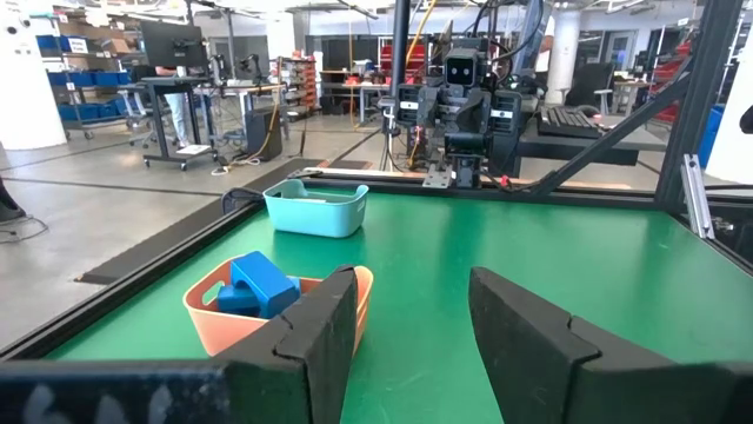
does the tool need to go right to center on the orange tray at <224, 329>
no

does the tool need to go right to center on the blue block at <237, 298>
no

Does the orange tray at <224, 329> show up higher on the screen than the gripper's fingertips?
no

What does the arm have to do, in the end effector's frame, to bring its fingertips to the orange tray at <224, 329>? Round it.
14 centimeters left, 14 centimeters down and 16 centimeters forward

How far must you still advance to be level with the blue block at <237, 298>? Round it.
approx. 19 centimeters

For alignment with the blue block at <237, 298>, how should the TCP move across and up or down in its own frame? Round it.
14 centimeters left and 13 centimeters down

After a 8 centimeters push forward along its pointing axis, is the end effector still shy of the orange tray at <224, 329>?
yes

